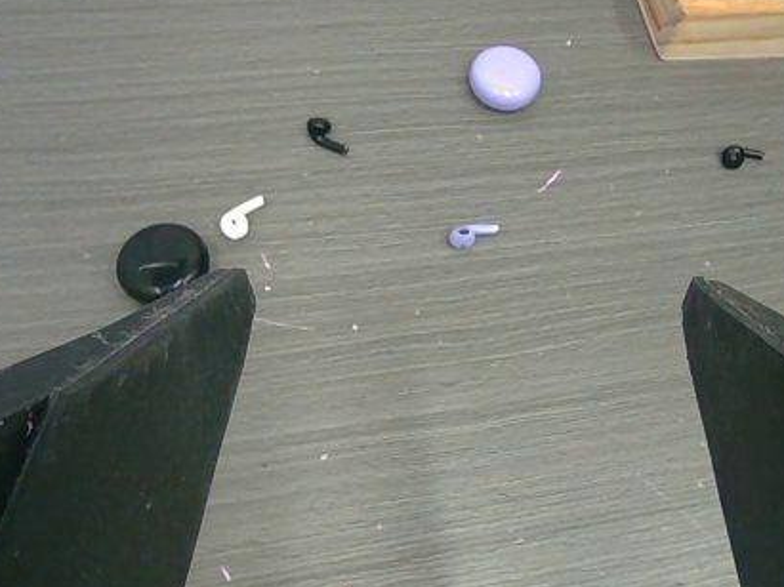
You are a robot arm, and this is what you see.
tcp to the white earbud near column 241, row 214 along the approach axis, how far
Round it. Don't use digits. nineteen centimetres
lateral offset of the white earbud near column 241, row 214 from the gripper fingers? Round it. Don't use digits. fourteen centimetres left
What's the approach-axis offset to the lilac case near column 504, row 77 from the fingertips? Round it. Don't use digits. thirty centimetres
Is the lilac case near column 504, row 77 right of the gripper or left of it? right
What is the Euclidean distance from the gripper fingertips to the black case near column 163, row 263? Round it. Don't use digits. thirty-one centimetres
What's the approach-axis offset to the lilac earbud near column 472, row 235 from the fingertips? Round it. Don't use digits. nineteen centimetres
